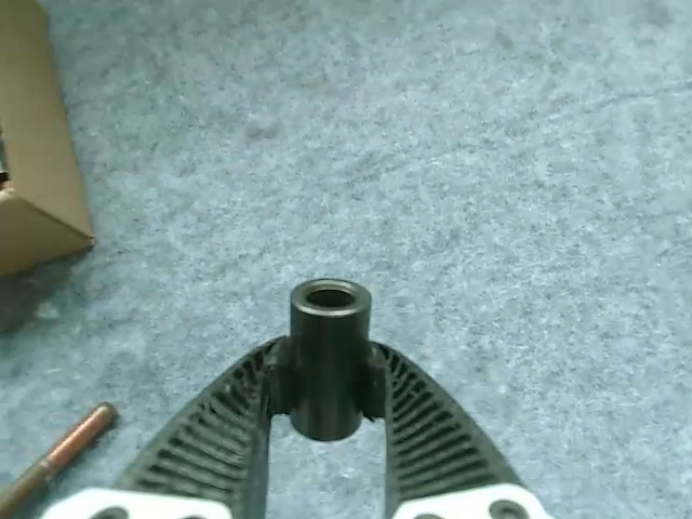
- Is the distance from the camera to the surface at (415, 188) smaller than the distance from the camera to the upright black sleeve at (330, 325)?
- No.
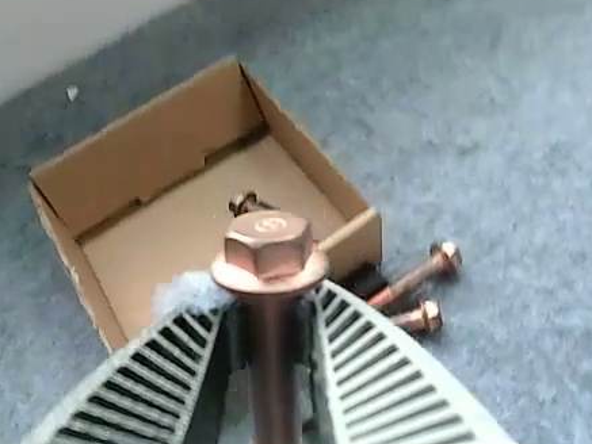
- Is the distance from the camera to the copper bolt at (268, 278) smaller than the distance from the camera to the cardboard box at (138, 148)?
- Yes.
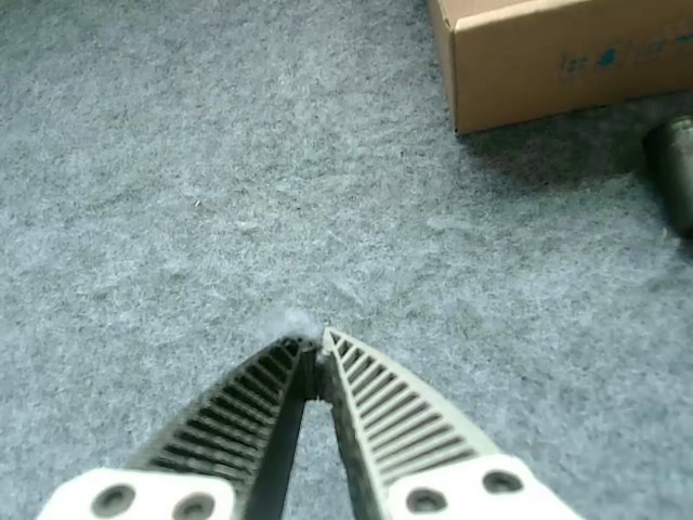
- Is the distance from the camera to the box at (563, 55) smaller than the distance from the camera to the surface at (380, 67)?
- Yes.
